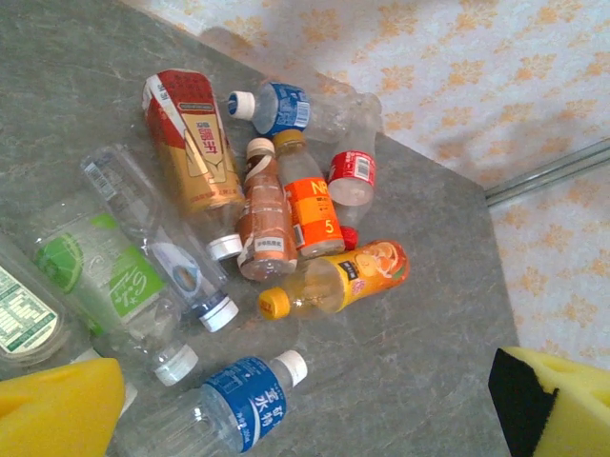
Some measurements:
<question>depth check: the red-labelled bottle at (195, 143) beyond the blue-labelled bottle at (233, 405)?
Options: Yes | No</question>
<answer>Yes</answer>
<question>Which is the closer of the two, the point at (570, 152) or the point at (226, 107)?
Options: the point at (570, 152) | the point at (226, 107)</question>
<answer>the point at (226, 107)</answer>
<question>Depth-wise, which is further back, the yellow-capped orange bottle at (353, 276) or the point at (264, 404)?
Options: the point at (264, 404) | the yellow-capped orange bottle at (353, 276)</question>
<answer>the yellow-capped orange bottle at (353, 276)</answer>
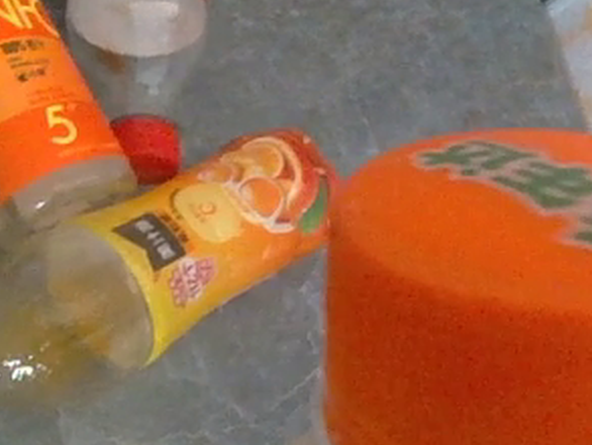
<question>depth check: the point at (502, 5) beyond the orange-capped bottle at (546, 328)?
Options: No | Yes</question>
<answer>Yes</answer>
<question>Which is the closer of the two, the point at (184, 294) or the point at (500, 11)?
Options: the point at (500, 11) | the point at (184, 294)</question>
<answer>the point at (184, 294)</answer>
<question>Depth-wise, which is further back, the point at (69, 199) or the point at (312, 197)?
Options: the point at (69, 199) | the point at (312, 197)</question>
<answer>the point at (312, 197)</answer>
